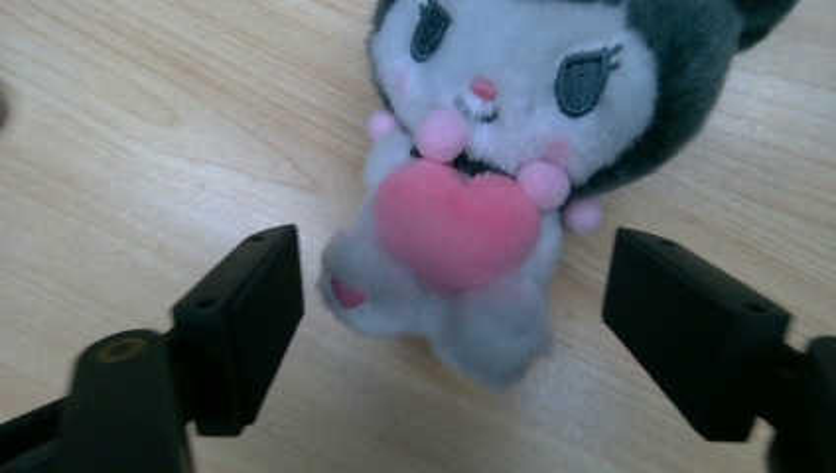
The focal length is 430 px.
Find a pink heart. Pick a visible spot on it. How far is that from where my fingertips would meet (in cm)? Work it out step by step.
Where the fingertips would meet: at (451, 261), depth ≈ 11.2 cm
Pink heart: at (464, 198), depth ≈ 7.8 cm
Forward = object depth - fingertip depth = 7.8 - 11.2 = -3.4 cm
Right of the fingertips ≈ 0.0 cm
Down from the fingertips ≈ -1.3 cm
Straight-line distance = √(forward² + right² + down²) = √((-3.4)² + 0.0² + (-1.3)²) = 3.6 cm
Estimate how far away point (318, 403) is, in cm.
14.1
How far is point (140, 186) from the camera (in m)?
0.135
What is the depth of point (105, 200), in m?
0.137
